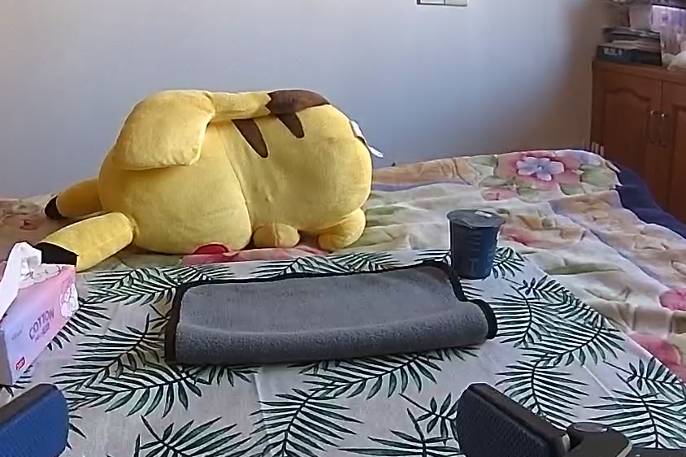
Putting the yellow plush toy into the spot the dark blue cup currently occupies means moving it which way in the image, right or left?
right
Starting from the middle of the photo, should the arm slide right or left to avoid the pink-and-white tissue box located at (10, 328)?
right
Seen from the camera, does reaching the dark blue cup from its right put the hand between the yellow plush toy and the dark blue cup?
no
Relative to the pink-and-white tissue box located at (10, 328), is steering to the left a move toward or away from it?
toward
